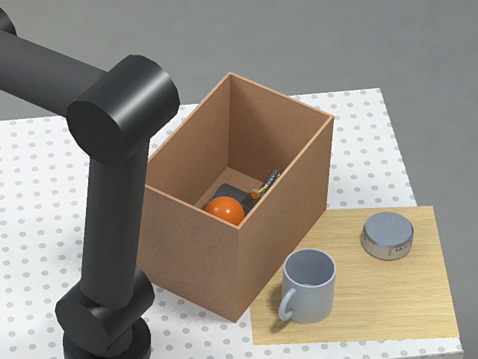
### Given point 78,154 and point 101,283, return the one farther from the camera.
It's point 78,154.

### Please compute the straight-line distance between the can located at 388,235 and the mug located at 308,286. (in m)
The distance is about 0.2 metres.

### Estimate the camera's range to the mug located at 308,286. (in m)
Approximately 2.6 metres.

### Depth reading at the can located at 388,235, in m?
Roughly 2.8 metres.

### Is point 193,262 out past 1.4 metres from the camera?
Yep

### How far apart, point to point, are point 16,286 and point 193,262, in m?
Estimated: 0.3 metres.

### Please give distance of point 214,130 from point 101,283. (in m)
That's roughly 0.5 metres.

